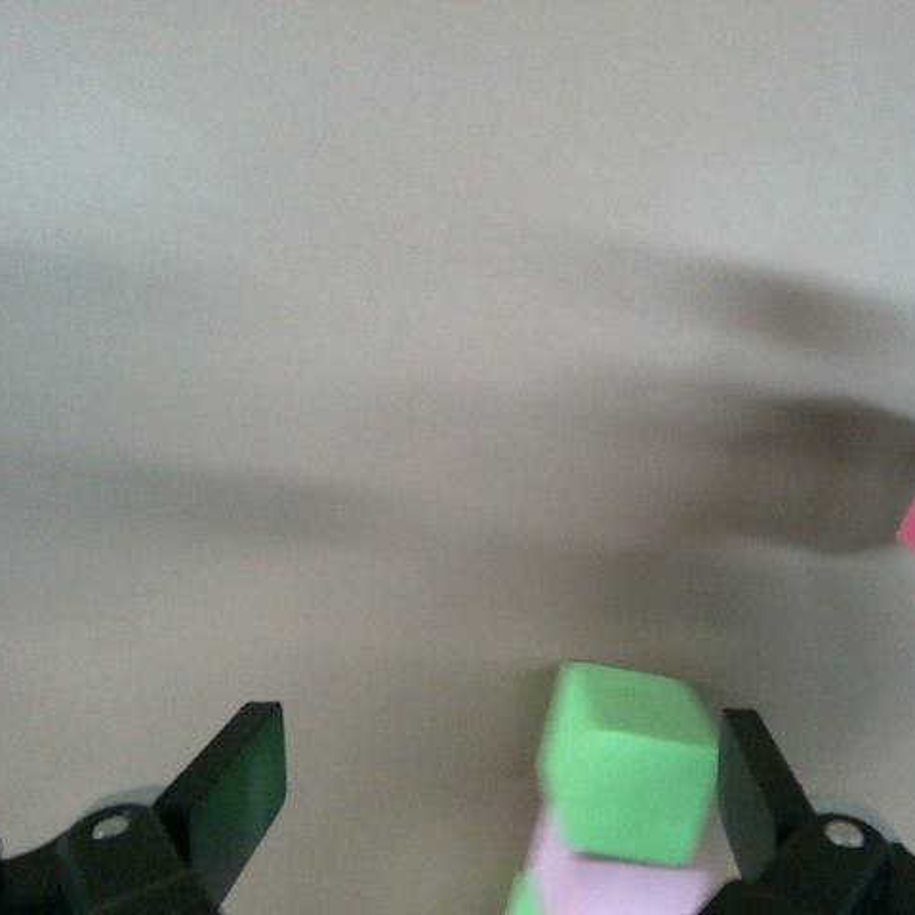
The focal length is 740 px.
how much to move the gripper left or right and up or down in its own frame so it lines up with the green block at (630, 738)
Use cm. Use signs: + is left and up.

(-4.3, -6.1)

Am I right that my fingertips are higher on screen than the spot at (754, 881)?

yes

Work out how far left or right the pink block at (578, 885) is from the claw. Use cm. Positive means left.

-2.3

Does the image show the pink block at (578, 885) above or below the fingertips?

below

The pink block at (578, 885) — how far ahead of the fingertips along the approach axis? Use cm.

14.0

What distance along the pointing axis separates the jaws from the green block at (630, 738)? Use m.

0.131

